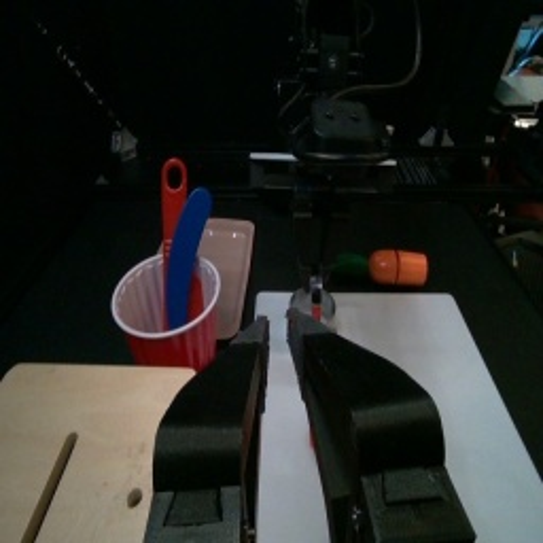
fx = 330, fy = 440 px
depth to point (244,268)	47 centimeters
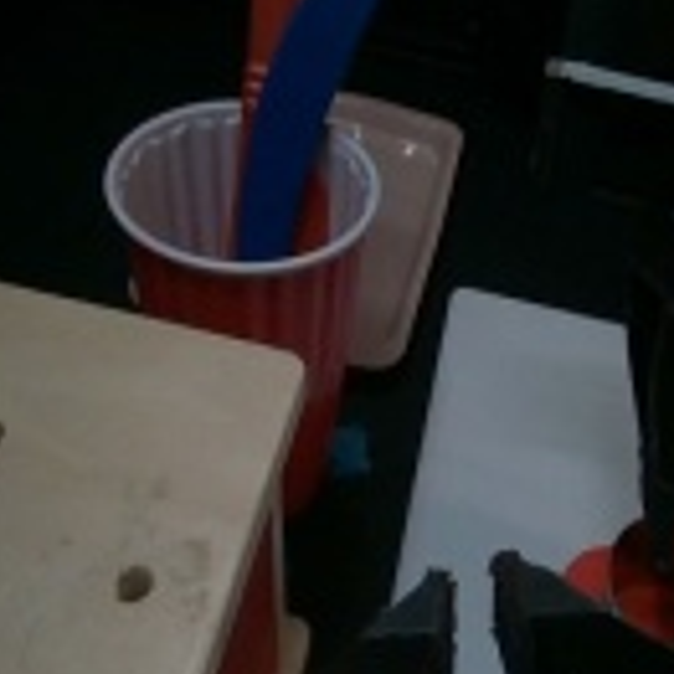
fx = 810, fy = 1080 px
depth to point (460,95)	59 centimeters
